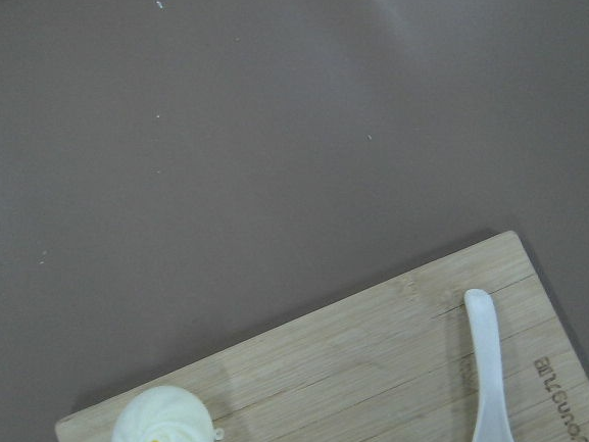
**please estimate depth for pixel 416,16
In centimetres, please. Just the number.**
38.4

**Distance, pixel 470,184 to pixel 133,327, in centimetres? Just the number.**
26.5

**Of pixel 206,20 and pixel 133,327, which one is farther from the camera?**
pixel 206,20

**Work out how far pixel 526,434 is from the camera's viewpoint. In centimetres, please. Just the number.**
30.4

